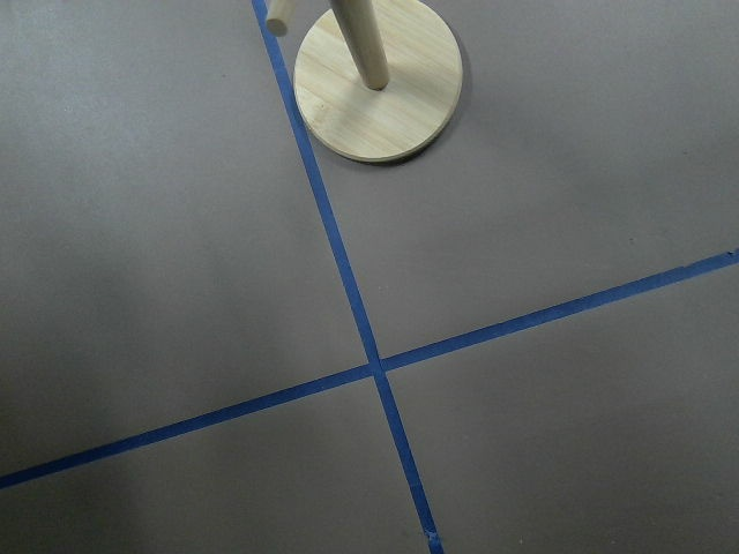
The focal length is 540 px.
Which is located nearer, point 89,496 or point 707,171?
point 707,171

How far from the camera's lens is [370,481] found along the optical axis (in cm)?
40.8

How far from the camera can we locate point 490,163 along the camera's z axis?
0.398 m

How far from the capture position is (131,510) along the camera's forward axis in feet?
1.420

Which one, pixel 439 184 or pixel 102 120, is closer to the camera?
pixel 439 184

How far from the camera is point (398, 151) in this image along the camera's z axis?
0.396 metres

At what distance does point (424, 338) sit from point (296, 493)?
156 millimetres

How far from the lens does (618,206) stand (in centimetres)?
38.6

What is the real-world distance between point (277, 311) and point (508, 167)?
0.205 metres

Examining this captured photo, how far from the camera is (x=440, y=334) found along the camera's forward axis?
40.2 centimetres

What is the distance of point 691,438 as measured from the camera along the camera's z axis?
37.9cm

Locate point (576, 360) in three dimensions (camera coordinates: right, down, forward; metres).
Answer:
(0.150, 0.058, 0.389)

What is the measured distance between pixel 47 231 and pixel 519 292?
0.382m

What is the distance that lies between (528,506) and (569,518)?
3.0 cm

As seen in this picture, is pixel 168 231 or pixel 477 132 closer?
pixel 477 132

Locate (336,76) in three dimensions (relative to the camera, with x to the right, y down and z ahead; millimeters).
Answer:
(-25, -152, 401)

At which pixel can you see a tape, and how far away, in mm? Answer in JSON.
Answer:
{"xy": [356, 302], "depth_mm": 410}

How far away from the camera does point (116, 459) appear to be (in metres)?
0.435
